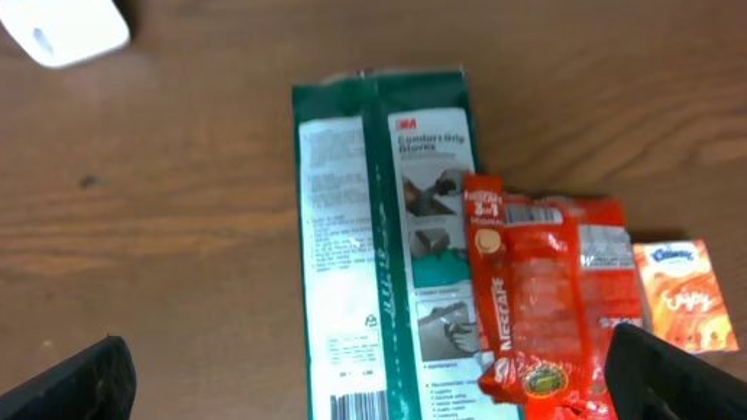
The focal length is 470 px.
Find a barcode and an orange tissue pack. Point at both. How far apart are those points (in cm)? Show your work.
Barcode: at (356, 416), depth ~ 29.5 cm
Orange tissue pack: at (684, 294), depth ~ 31.1 cm
Gap in the image plane ~ 23.0 cm
Depth gap = 31.1 - 29.5 = 1.6 cm
Total distance = sqrt(gap in the image plane**2 + depth gap**2) = sqrt(23.0**2 + 1.6**2) = 23.1 cm
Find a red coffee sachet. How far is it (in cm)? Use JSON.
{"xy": [540, 303], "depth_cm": 30.9}
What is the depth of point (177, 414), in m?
0.327
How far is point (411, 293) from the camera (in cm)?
31.3
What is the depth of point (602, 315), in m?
0.306
